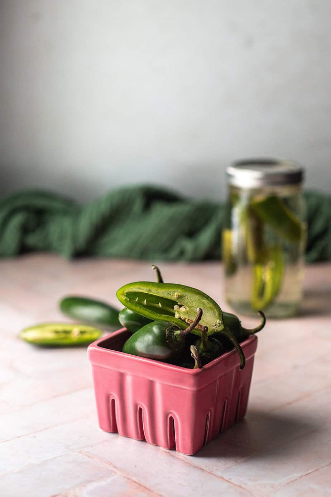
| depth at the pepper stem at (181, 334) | 74.9cm |
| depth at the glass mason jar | 108.0cm |
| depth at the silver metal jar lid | 105.2cm |
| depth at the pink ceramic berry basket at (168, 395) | 76.1cm |
